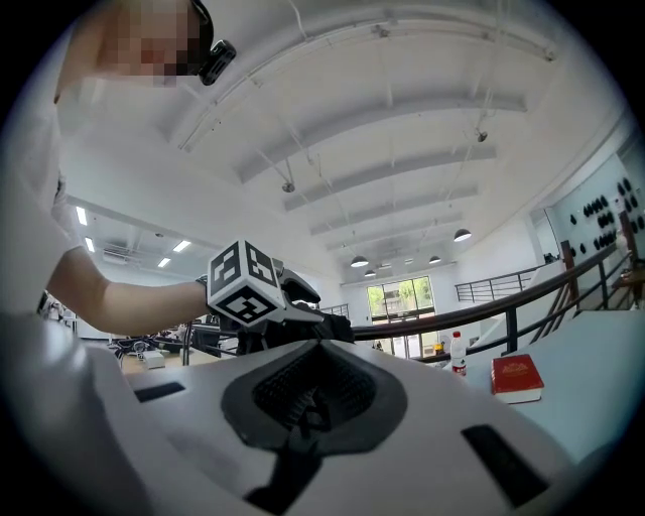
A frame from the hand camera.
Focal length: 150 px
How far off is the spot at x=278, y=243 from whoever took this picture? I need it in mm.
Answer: 3613 mm
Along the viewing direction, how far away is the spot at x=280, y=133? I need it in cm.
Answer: 189.3 cm
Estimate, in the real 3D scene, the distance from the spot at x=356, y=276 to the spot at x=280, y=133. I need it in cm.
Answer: 600.7 cm
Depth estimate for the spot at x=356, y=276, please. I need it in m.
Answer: 6.819 m
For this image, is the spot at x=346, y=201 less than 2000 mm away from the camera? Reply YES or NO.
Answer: NO
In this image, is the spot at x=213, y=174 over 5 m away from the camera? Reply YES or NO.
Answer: NO
